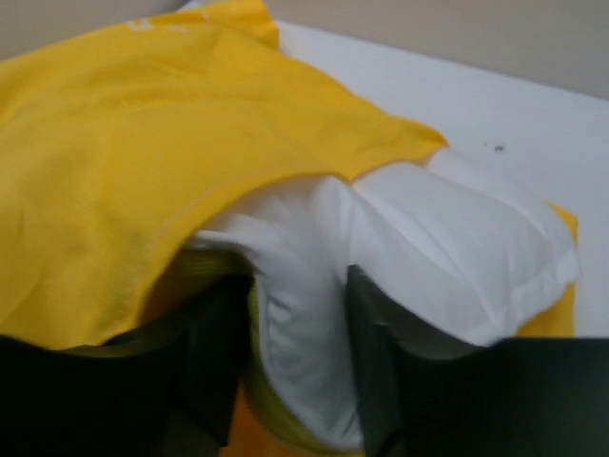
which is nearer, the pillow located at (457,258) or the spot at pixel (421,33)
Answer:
The pillow located at (457,258)
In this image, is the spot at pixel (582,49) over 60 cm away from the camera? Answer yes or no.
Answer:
No
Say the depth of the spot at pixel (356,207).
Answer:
Around 16.7 cm
